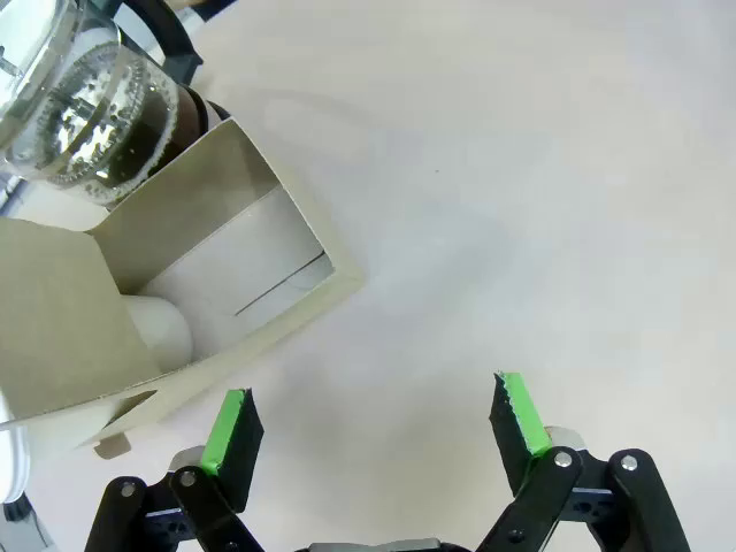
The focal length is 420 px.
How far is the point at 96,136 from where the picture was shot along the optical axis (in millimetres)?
148

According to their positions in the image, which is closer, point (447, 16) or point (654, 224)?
point (654, 224)

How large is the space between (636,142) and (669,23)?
0.135 meters

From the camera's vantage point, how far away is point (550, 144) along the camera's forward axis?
0.237m

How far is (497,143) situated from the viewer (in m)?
0.242

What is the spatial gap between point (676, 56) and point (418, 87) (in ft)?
0.704

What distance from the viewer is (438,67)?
0.822 feet

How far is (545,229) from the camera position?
23.4 centimetres

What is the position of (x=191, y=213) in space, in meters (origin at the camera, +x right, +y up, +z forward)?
(-0.106, 0.041, 0.234)

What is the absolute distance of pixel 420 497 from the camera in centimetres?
23.3

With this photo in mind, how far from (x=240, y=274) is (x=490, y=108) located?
0.193 m

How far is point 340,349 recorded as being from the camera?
24.7 centimetres

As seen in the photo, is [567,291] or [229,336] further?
[229,336]

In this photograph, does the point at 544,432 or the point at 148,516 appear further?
the point at 544,432

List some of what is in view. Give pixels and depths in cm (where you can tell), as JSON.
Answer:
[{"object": "clear bottle", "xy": [81, 93]}, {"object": "dark drink", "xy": [155, 128], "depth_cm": 17.3}, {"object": "brown cardboard carrier", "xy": [220, 230], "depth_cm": 26.5}]

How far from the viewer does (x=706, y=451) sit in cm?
20.4

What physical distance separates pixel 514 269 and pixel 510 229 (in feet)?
0.079

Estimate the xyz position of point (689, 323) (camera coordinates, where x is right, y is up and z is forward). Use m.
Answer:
(0.211, -0.027, 0.214)
